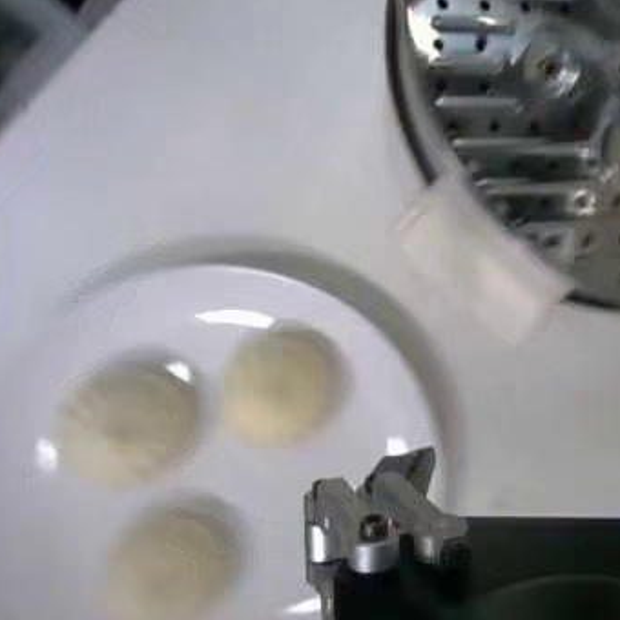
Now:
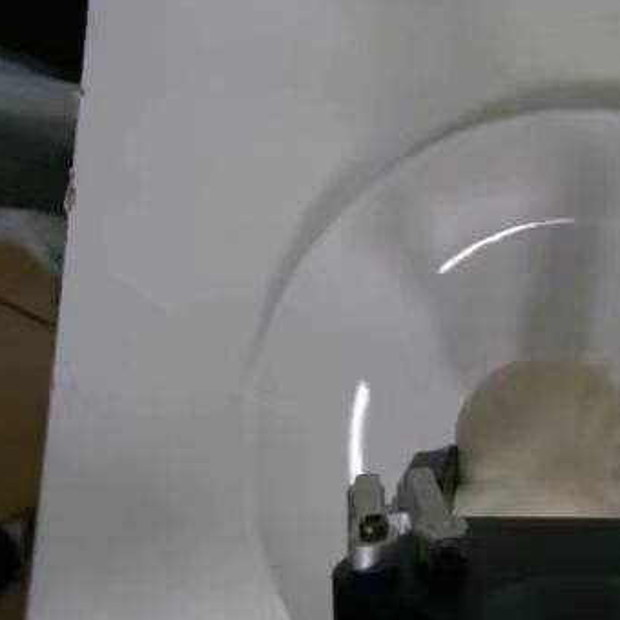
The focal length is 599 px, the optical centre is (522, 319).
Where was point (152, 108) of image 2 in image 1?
[91, 190]
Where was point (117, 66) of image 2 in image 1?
[79, 156]
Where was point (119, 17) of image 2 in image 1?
[95, 128]
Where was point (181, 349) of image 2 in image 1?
[36, 351]
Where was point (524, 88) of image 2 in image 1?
[346, 268]
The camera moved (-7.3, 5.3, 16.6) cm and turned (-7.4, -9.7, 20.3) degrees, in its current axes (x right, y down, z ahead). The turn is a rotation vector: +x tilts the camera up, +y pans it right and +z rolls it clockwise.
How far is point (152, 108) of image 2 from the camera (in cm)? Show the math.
Same point in image 1: (91, 190)
Lens distortion: small
With the camera's turn undone = (91, 190) rotated by (7.4, 9.7, -20.3) degrees = (193, 256)
Disparity in y = 256 − 108 = 148 px
Pixels from centre = 256 − 319 = -63 px
Depth = (focal length × move down − pixels from centre × move ahead) / disparity = (599 × 5.3 − (-63) × 16.6) / 148 = (3174.7 − (-1045.8)) / 148 = 4220.5 / 148 = 28.5 cm
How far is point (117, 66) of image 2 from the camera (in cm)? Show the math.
Same point in image 1: (79, 156)
Lens distortion: small
With the camera's turn undone = (79, 156) rotated by (7.4, 9.7, -20.3) degrees = (171, 230)
Disparity in y = 230 − 66 = 164 px
Pixels from centre = 230 − 319 = -89 px
Depth = (focal length × move down − pixels from centre × move ahead) / disparity = (599 × 5.3 − (-89) × 16.6) / 164 = (3174.7 − (-1477.4)) / 164 = 4652.1 / 164 = 28.4 cm
